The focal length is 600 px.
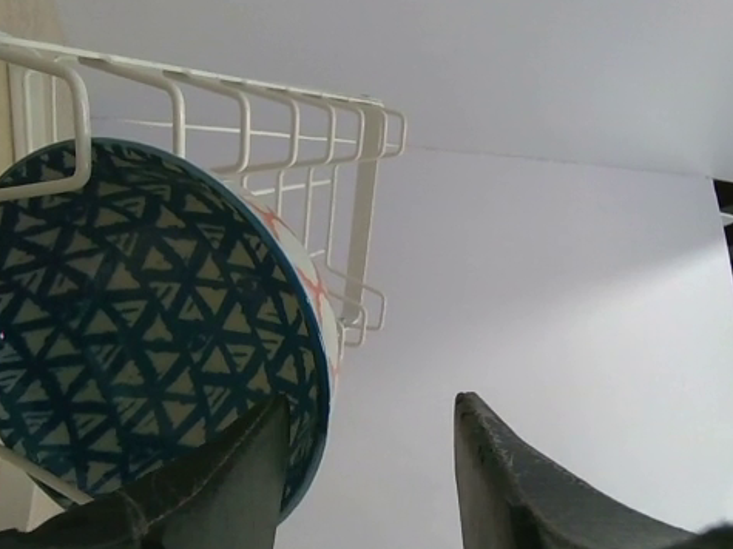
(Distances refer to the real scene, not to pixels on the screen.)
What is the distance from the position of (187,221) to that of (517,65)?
1.568ft

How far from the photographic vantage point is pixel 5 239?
17.3 centimetres

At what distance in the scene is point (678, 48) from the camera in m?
0.530

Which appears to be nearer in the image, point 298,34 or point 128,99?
point 298,34

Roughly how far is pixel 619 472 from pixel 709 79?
1.690ft

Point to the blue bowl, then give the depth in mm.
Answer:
[119,338], 189 mm

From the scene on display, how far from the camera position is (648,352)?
0.845m

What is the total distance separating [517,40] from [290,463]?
0.475 m

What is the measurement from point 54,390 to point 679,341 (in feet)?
2.912

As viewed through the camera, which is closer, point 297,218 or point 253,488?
point 253,488

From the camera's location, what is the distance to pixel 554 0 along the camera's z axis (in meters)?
0.466

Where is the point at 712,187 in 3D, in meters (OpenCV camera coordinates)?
(0.562, -0.142, 0.943)

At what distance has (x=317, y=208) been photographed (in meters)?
0.716

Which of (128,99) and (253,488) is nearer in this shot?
(253,488)

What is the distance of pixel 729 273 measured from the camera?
3.047 feet

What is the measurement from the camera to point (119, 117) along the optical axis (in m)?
0.654

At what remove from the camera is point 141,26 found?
0.492 m

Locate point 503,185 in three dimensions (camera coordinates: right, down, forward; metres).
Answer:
(0.185, -0.119, 0.804)
